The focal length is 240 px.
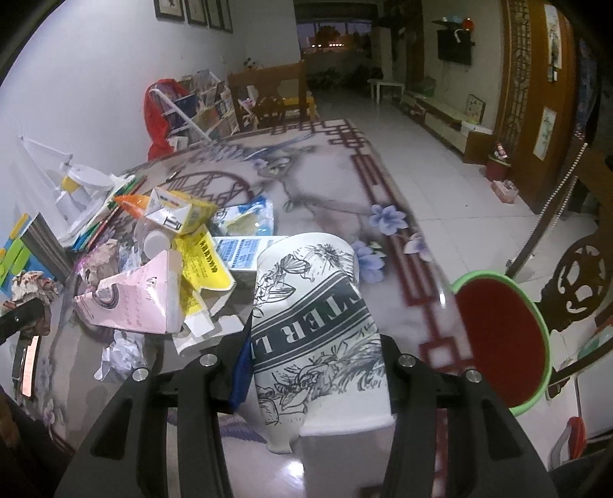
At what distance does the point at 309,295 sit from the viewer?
0.09 m

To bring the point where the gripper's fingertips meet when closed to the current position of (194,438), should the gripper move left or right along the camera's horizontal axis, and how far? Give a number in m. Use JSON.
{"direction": "left", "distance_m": 0.030}

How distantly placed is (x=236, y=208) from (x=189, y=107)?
3.648 ft

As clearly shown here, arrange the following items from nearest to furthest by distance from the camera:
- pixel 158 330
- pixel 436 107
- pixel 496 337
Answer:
pixel 158 330
pixel 496 337
pixel 436 107

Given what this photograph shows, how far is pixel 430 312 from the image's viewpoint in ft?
0.73

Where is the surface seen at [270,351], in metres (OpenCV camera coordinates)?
(-0.014, 0.036, 0.084)

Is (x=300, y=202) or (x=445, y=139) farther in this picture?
(x=445, y=139)

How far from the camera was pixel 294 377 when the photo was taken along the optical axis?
7.5cm

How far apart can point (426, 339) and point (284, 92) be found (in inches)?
133.26

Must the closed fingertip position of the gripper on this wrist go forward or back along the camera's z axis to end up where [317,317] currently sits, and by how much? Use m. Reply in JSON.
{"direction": "back", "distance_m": 0.048}

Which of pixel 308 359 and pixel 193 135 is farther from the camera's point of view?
pixel 193 135

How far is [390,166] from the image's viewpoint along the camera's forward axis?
73.76 inches

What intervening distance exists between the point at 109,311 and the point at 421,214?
162.4cm

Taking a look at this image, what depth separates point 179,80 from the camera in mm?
948

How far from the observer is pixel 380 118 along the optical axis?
9.354 feet

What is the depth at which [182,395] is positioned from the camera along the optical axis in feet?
0.19

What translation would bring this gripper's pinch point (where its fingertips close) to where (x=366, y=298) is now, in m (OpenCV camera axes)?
(0.063, 0.006, 0.114)

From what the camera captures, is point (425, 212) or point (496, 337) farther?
point (425, 212)

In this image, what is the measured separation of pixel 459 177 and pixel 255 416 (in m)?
2.28

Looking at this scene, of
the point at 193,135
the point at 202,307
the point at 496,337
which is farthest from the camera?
the point at 193,135

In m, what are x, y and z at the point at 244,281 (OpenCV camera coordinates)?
(-0.069, 0.026, 0.253)

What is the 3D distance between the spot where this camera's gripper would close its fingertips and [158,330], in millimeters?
140

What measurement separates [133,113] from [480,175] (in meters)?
2.71

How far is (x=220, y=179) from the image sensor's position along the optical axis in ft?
1.51

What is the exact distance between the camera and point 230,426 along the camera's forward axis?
0.547 feet

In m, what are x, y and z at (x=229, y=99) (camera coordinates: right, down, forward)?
(-0.611, -1.246, 1.474)

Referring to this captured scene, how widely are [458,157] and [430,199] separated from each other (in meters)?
1.06
